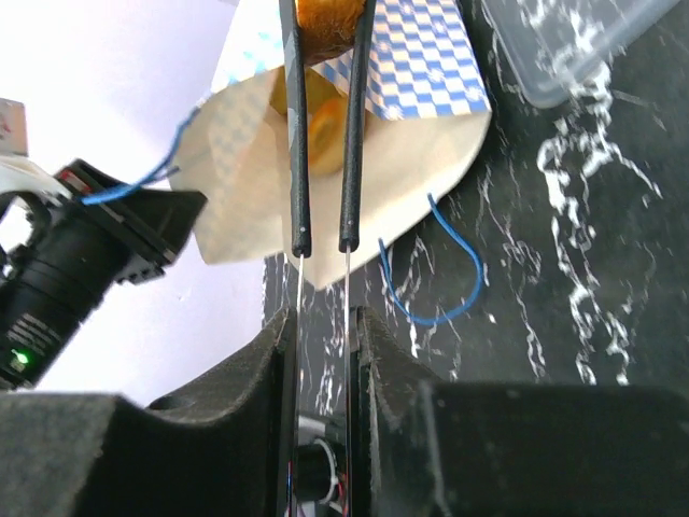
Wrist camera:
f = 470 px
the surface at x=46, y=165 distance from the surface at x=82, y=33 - 23.0 cm.
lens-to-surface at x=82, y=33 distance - 76.1 cm.
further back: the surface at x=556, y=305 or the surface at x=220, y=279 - The surface at x=220, y=279.
